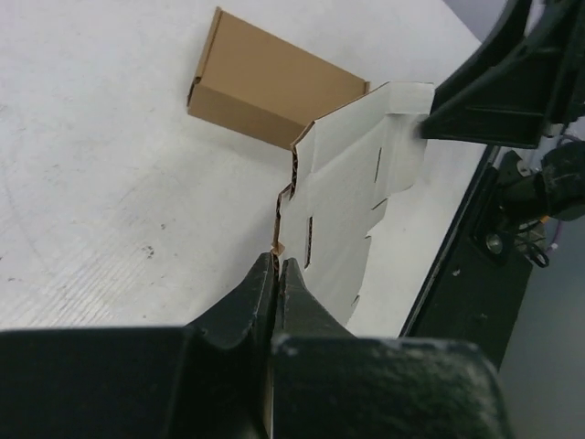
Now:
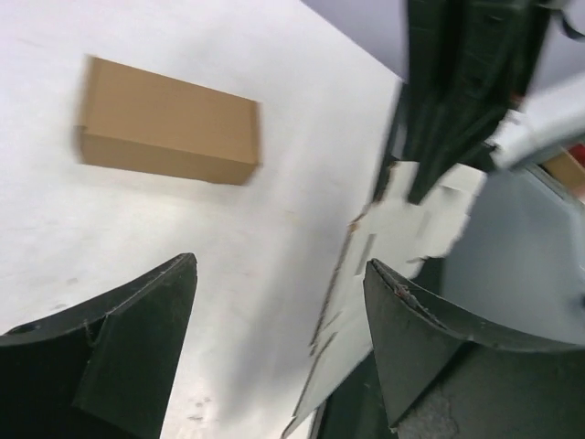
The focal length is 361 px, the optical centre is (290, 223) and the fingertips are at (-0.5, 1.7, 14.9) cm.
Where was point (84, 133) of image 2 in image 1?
[197, 85]
